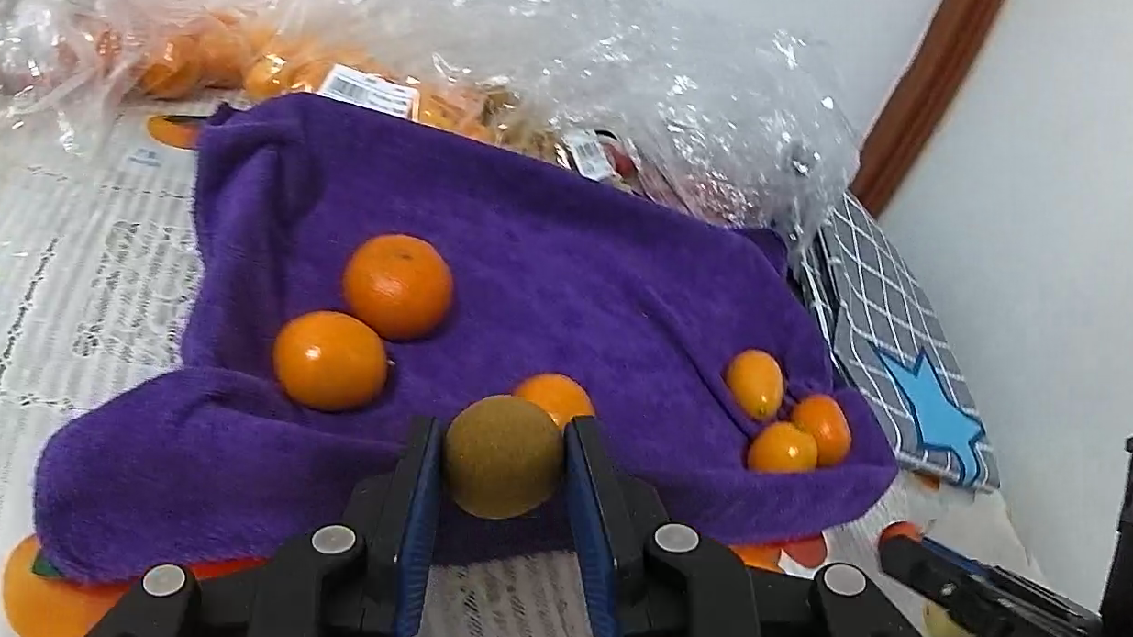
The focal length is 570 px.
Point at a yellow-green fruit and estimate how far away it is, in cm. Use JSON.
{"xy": [503, 444], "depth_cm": 10.8}
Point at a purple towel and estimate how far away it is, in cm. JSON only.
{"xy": [580, 278], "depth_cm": 30.9}
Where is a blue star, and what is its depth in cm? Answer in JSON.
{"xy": [941, 428], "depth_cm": 34.3}
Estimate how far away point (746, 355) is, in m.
0.28
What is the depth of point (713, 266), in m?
0.37
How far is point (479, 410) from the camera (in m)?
0.11
